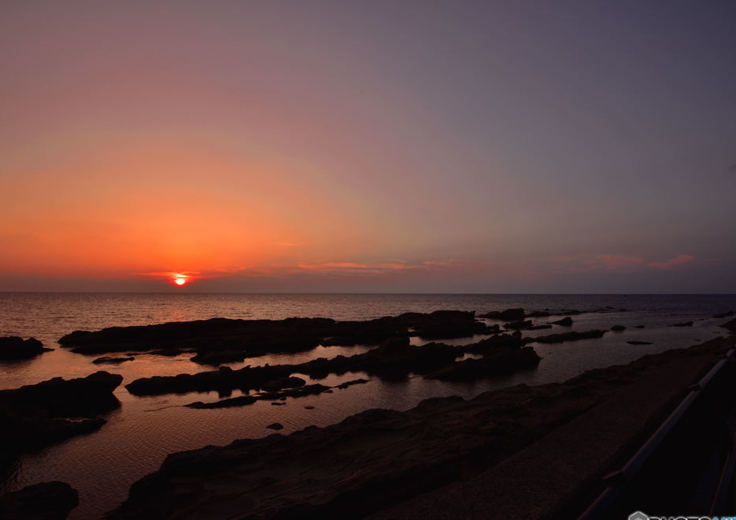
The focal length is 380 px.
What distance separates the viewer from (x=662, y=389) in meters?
11.2

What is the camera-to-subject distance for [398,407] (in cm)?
1899

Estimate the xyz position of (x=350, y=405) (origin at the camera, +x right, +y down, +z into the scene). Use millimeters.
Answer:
(-930, 7597, 19642)

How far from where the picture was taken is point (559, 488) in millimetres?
5401

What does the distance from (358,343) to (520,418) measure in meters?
38.5

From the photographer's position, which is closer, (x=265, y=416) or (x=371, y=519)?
(x=371, y=519)

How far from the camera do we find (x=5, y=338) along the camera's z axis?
122ft

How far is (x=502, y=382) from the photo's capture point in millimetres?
23940

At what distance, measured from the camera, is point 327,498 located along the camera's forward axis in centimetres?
677

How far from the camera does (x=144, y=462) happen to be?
1307 cm

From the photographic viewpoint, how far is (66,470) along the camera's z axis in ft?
41.0

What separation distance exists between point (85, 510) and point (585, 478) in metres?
11.8

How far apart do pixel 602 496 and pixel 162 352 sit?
4399cm

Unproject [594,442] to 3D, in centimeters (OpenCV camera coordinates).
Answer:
(422, 342, 706)

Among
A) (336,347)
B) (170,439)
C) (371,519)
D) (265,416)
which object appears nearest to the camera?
(371,519)

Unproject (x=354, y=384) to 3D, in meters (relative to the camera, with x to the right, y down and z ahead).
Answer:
(-0.85, 8.02, 24.25)

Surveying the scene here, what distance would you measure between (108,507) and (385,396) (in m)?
13.8

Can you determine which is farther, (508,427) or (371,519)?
(508,427)

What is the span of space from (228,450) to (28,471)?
755cm

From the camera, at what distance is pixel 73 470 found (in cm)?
1247

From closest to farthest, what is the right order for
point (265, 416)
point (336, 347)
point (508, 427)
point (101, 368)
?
1. point (508, 427)
2. point (265, 416)
3. point (101, 368)
4. point (336, 347)

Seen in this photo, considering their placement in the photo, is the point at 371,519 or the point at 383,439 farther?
the point at 383,439

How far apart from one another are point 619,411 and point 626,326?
6632 centimetres
